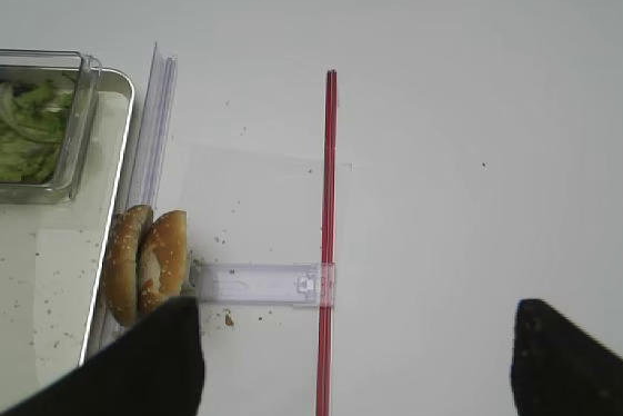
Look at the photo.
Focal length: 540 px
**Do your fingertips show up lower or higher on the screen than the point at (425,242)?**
lower

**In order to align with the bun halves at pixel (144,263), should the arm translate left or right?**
left

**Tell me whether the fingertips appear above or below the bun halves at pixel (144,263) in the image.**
below

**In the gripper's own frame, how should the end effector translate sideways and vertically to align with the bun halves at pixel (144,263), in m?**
0.152 to the left / 0.119 down

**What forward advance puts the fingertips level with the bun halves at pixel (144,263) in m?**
0.248

